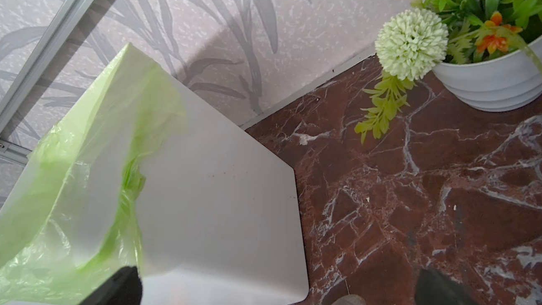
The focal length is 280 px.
Swiping the potted plant toward the gripper: right or left, from the camera's view?
Answer: Left
Annotating this image, I draw a line starting at the gripper and ending at the potted plant. Does it head left or right?
Answer: Right
